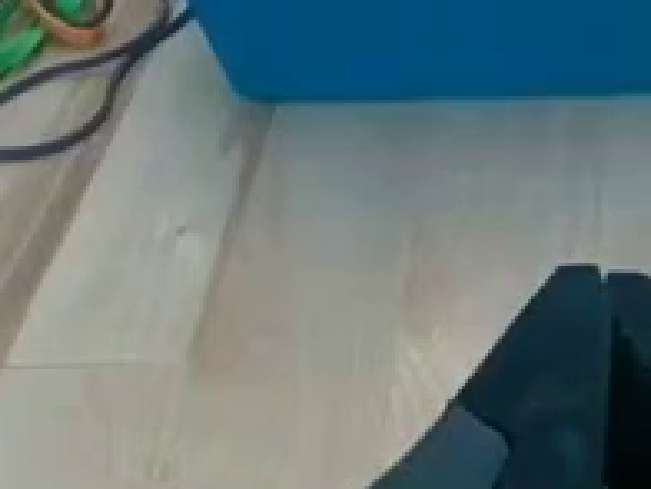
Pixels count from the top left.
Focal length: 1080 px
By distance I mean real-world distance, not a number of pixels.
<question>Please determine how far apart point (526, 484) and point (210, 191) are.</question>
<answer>Estimated: 24.5 cm.</answer>
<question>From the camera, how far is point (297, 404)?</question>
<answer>That's 24.7 cm.</answer>
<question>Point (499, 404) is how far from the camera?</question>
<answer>Looks like 7.5 cm.</answer>
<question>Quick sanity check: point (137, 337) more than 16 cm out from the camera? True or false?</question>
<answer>True.</answer>
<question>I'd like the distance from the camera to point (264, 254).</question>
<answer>I'd estimate 28.2 cm.</answer>
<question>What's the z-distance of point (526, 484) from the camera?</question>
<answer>I'd estimate 6.4 cm.</answer>
